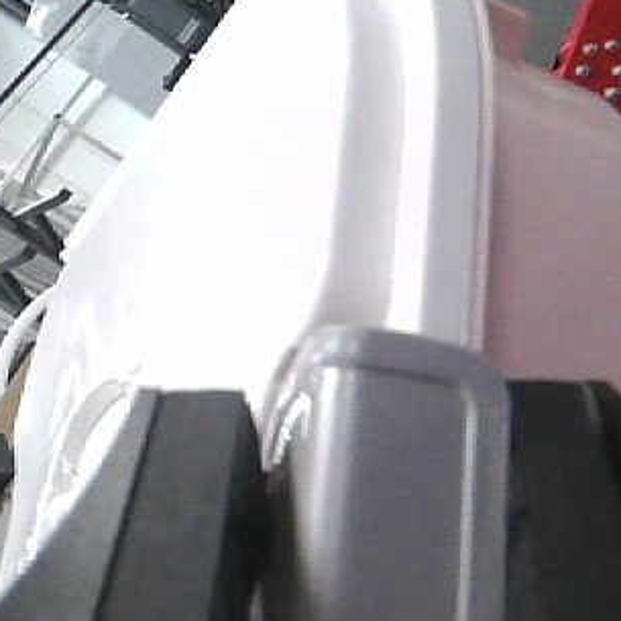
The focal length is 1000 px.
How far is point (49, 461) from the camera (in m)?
0.24
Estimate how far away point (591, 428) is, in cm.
9.5
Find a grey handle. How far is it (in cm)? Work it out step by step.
Position in the image: (393, 526)
Endpoints: (272, 518), (502, 522)
Span in pixels = sqrt((502 - 272)^2 + (522 - 518)^2) = 230 px
Physical span ≈ 2.2 cm
Depth = focal length * physical span / span in pixels = 1000 * 2.2 / 230 = 9.6 cm
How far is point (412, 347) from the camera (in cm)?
9.9
